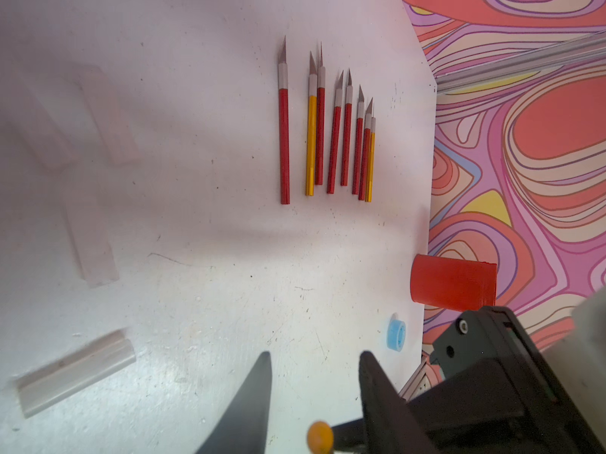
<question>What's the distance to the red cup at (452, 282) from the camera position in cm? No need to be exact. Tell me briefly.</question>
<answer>Depth: 50 centimeters.</answer>
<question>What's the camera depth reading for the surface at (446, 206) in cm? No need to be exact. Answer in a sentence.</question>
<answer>I'd say 69 centimeters.</answer>
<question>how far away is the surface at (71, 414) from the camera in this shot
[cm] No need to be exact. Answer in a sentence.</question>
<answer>Its depth is about 13 centimeters.</answer>
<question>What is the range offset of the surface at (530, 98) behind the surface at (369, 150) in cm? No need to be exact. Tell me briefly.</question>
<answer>By about 23 centimeters.</answer>
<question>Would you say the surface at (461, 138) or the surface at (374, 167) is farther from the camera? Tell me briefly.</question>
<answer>Looks like the surface at (461, 138).</answer>
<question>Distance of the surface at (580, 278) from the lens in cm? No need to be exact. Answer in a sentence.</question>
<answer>That's 51 centimeters.</answer>
